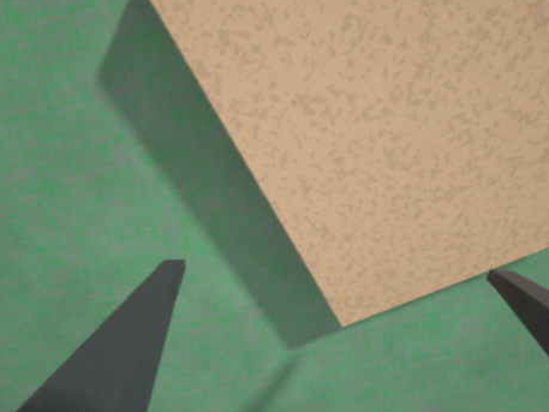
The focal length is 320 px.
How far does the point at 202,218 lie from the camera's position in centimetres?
16.2

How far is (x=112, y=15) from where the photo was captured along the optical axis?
0.123 m

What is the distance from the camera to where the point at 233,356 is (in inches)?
8.06

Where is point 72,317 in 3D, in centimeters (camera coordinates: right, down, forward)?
(-12.4, 6.8, 18.4)

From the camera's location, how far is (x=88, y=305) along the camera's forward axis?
0.181 meters

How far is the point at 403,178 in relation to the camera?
0.136m

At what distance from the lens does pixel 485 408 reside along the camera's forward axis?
241 millimetres

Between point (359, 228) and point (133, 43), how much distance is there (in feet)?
0.401

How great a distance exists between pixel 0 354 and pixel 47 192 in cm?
13.1

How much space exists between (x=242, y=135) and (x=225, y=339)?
13.6cm

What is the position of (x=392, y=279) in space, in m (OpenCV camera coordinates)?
(0.055, 0.035, 0.157)

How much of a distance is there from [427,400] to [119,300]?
0.729 ft

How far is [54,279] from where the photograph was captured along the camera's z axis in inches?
6.76

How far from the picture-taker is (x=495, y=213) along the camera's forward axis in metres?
0.145
